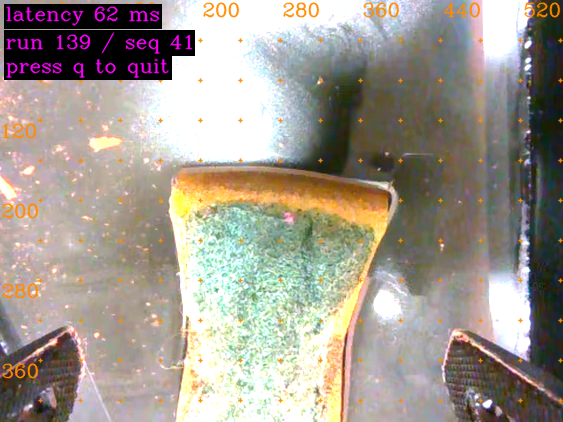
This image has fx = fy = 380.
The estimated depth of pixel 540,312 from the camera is 109 mm.
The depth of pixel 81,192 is 112 mm.
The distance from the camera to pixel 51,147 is 108 mm.
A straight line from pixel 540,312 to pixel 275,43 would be 103 mm long.
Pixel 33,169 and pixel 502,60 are 132 mm apart.
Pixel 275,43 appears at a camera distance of 97 mm.
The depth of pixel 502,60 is 96 mm.
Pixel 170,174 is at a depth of 109 mm.
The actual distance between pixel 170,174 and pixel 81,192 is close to 29 mm.
